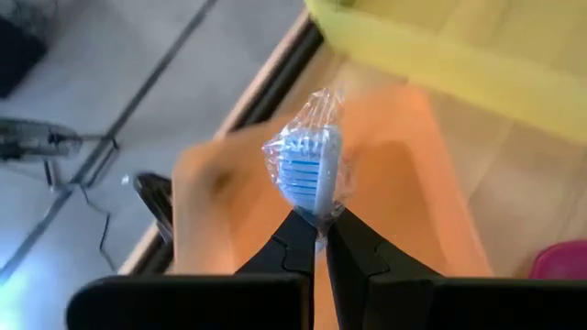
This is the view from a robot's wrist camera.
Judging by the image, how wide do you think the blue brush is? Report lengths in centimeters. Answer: About 1.9 cm.
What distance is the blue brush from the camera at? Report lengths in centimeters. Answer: About 9.0 cm.
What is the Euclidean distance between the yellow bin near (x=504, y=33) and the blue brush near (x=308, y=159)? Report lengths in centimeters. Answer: About 26.6 cm.
